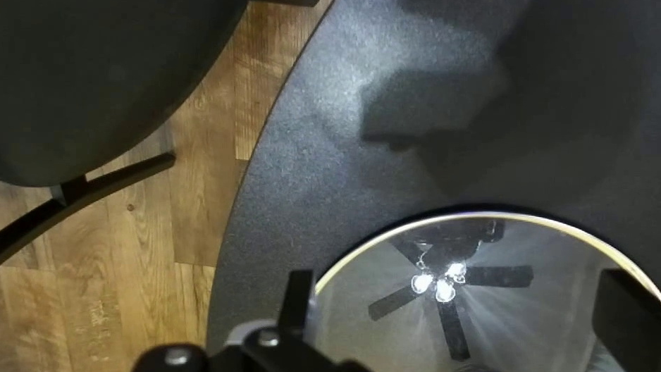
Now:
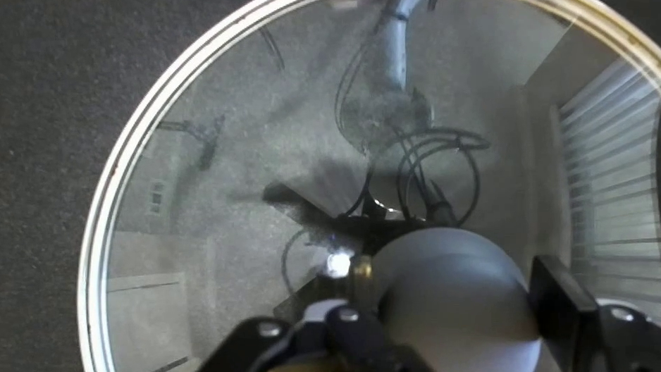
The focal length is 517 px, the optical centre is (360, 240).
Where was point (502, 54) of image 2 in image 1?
[546, 263]
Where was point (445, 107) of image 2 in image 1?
[503, 288]
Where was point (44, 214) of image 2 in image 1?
[260, 314]
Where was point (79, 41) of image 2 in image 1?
[284, 227]
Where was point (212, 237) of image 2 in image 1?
[353, 339]
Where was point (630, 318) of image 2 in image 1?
on the gripper
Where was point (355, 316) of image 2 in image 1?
on the gripper
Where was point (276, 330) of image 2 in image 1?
on the gripper
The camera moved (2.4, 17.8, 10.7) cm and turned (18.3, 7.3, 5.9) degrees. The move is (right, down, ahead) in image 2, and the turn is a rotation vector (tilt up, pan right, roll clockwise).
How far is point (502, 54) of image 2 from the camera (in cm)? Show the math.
Match in image 1: (546, 263)
Lens distortion: small
Corrected for the turn = (546, 263) rotated by (-18.3, -7.3, -5.9) degrees = (493, 415)
Shift in y = 415 - 54 = 361 px
Pixels from centre = 415 - 240 = 175 px
Depth = (focal length * move down - pixels from centre * move ahead) / shift = (517 * 17.8 - 175 * 10.7) / 361 = (9202.6 - 1872.5) / 361 = 7330.1 / 361 = 20.3 cm
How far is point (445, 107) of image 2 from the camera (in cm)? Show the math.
Match in image 1: (503, 288)
Lens distortion: small
Corrected for the turn = (503, 288) rotated by (-18.3, -7.3, -5.9) degrees = (455, 449)
Shift in y = 449 - 107 = 342 px
Pixels from centre = 449 - 240 = 209 px
Depth = (focal length * move down - pixels from centre * move ahead) / shift = (517 * 17.8 - 209 * 10.7) / 342 = (9202.6 - 2236.3) / 342 = 6966.3 / 342 = 20.4 cm
